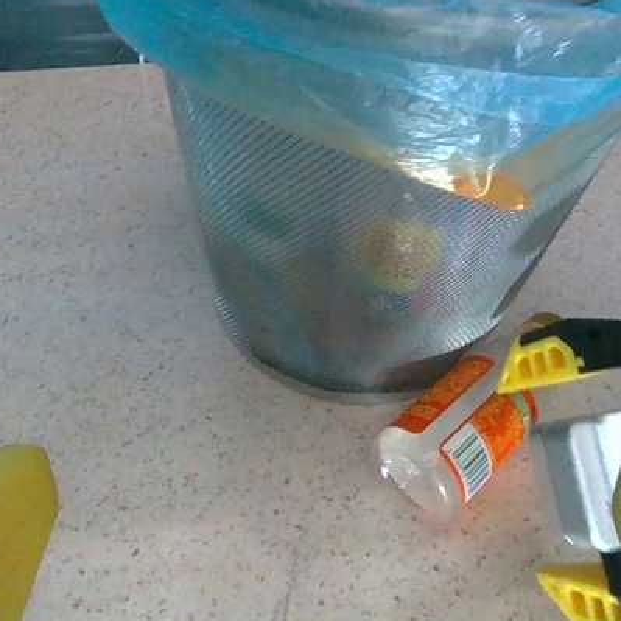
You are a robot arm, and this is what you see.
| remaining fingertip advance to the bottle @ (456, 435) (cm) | 18 |
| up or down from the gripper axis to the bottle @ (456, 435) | down |
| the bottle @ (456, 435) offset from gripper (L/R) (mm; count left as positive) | -66 |
